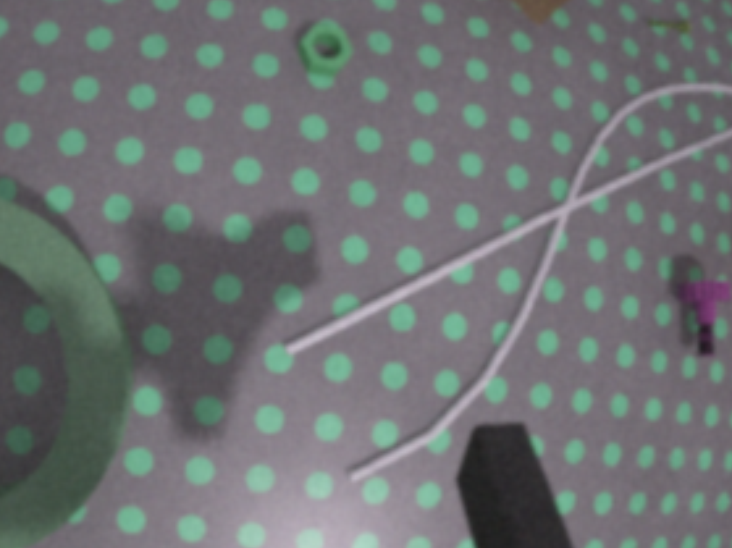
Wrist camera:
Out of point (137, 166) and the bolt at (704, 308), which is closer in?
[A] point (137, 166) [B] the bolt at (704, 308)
[A] point (137, 166)

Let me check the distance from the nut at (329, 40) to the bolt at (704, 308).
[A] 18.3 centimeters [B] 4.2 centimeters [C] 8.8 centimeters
[A] 18.3 centimeters

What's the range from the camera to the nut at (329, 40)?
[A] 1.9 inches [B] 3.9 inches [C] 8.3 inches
[C] 8.3 inches

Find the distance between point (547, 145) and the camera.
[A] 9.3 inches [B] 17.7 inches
[A] 9.3 inches

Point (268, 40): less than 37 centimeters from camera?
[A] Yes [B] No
[A] Yes

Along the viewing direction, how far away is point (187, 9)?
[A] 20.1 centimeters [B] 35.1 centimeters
[A] 20.1 centimeters

